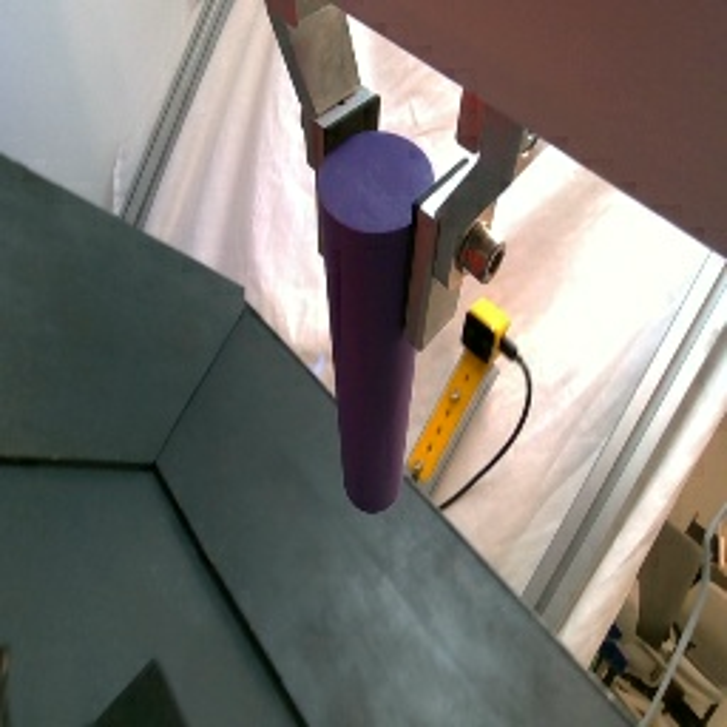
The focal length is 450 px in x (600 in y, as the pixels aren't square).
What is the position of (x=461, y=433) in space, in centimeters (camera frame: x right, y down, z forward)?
(13.4, 6.2, 55.7)

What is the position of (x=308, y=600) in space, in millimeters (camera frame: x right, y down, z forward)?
(-44, 165, 417)

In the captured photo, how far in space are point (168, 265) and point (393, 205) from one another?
0.490 m

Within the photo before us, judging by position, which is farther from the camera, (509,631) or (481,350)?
(481,350)

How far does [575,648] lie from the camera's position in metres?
0.444

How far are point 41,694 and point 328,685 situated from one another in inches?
8.18

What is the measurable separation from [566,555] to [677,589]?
251.1cm

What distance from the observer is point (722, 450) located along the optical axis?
10.729 feet

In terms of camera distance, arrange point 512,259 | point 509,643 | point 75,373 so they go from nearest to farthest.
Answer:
point 509,643, point 75,373, point 512,259

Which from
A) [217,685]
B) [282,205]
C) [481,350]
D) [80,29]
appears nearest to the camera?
[217,685]

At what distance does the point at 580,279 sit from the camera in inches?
21.05

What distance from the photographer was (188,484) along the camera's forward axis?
0.482 m

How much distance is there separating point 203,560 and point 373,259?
0.398m

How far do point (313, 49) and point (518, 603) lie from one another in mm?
423

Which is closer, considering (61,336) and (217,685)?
(217,685)

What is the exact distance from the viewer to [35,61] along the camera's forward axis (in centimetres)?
81.0

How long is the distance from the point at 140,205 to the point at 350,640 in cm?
82.7

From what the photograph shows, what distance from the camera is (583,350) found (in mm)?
518

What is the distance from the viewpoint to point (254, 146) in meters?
0.808

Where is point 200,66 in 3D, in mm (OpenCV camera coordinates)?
(-325, -474, 929)

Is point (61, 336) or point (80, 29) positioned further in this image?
point (80, 29)

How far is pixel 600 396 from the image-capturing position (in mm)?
500

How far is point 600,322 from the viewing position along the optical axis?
0.515 meters
